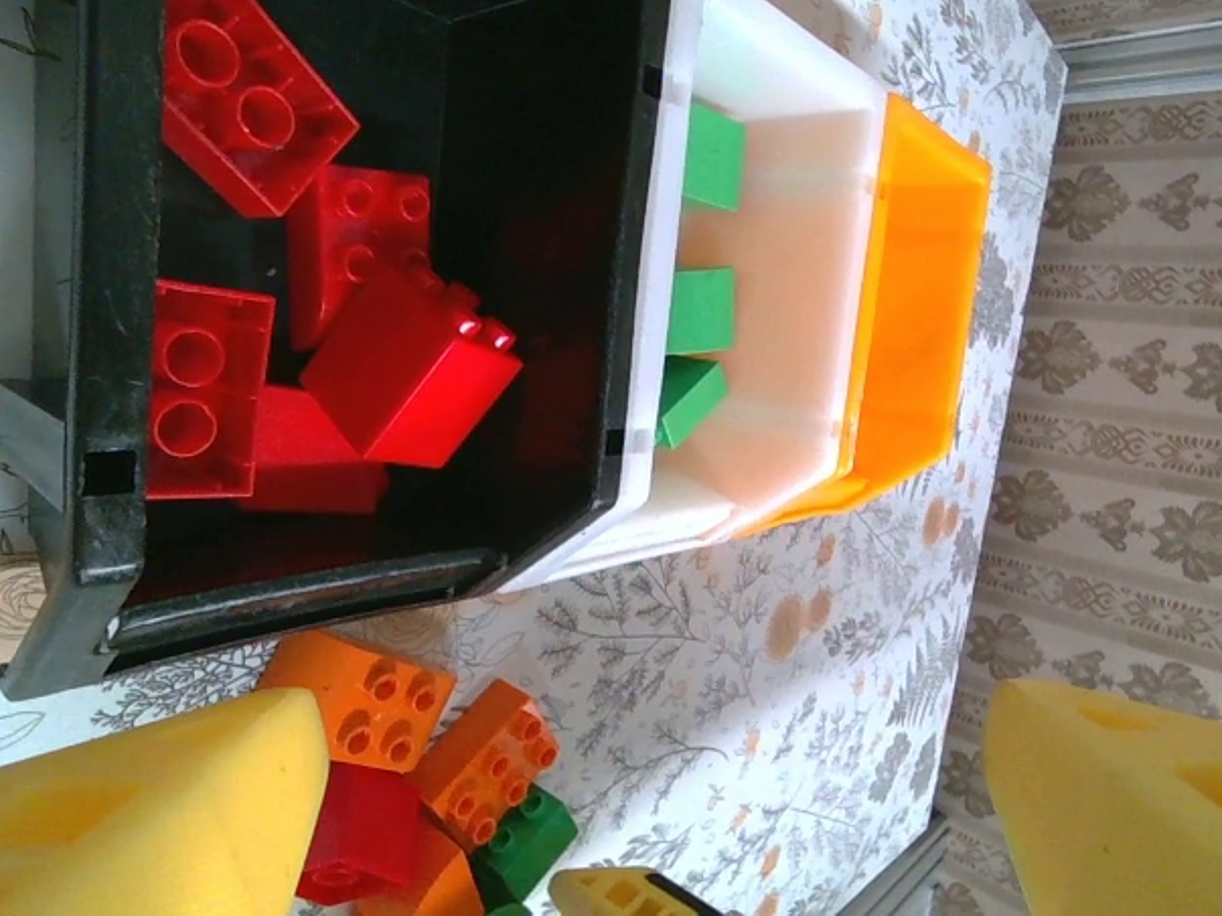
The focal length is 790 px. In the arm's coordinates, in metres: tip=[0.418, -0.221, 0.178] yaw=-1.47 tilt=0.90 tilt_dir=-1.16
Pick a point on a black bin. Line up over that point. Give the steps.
Black bin: at (495, 65)
Where the gripper would land: (200, 508)
Offset right in the picture ≈ 0.085 m
Offset up in the picture ≈ 0.106 m
Picture right, in the arm's axes = (cos(yaw), sin(yaw)) = (cos(-1.47), sin(-1.47)) = (0.101, -0.995)
Picture up, in the arm's axes = (-sin(yaw), cos(yaw)) = (0.995, 0.101)
Move = offset right * picture right + offset up * picture up = 0.085 * (0.101, -0.995) + 0.106 * (0.995, 0.101) = (0.114, -0.074) m
New position = tip + move = (0.418, -0.221) + (0.114, -0.074) = (0.532, -0.295) m
Distance to move = sqrt(0.114^2 + (-0.074)^2) = 0.136 m
Already lined up (within 0.02 m)? 0.136 >= 0.02, so no
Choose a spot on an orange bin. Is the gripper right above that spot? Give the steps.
Orange bin: at (931, 195)
Where the gripper would land: (200, 508)
Offset right in the picture ≈ 0.318 m
Offset up in the picture ≈ 0.080 m
Picture right, in the arm's axes = (cos(yaw), sin(yaw)) = (cos(-1.47), sin(-1.47)) = (0.101, -0.995)
Picture up, in the arm's axes = (-sin(yaw), cos(yaw)) = (0.995, 0.101)
Move = offset right * picture right + offset up * picture up = 0.318 * (0.101, -0.995) + 0.080 * (0.995, 0.101) = (0.112, -0.308) m
New position = tip + move = (0.418, -0.221) + (0.112, -0.308) = (0.530, -0.529) m
Distance to move = sqrt(0.112^2 + (-0.308)^2) = 0.328 m
Lined up (within 0.02 m)? 0.328 >= 0.02, so no
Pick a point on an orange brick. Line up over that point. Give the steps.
Orange brick: at (382, 702)
Where the gripper would land: (200, 508)
Offset right in the picture ≈ 0.042 m
Offset up in the picture ≈ -0.071 m
Picture right, in the arm's axes = (cos(yaw), sin(yaw)) = (cos(-1.47), sin(-1.47)) = (0.101, -0.995)
Picture up, in the arm's axes = (-sin(yaw), cos(yaw)) = (0.995, 0.101)
Move = offset right * picture right + offset up * picture up = 0.042 * (0.101, -0.995) + (-0.071) * (0.995, 0.101) = (-0.066, -0.049) m
New position = tip + move = (0.418, -0.221) + (-0.066, -0.049) = (0.352, -0.270) m
Distance to move = sqrt((-0.066)^2 + (-0.049)^2) = 0.082 m
Already lined up (within 0.02 m)? 0.082 >= 0.02, so no
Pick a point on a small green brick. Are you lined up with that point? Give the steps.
Small green brick: at (716, 136)
Where the gripper would land: (200, 508)
Offset right in the picture ≈ 0.181 m
Offset up in the picture ≈ 0.096 m
Picture right, in the arm's axes = (cos(yaw), sin(yaw)) = (cos(-1.47), sin(-1.47)) = (0.101, -0.995)
Picture up, in the arm's axes = (-sin(yaw), cos(yaw)) = (0.995, 0.101)
Move = offset right * picture right + offset up * picture up = 0.181 * (0.101, -0.995) + 0.096 * (0.995, 0.101) = (0.114, -0.170) m
New position = tip + move = (0.418, -0.221) + (0.114, -0.170) = (0.532, -0.391) m
Distance to move = sqrt(0.114^2 + (-0.170)^2) = 0.205 m
Lined up (within 0.02 m)? 0.205 >= 0.02, so no
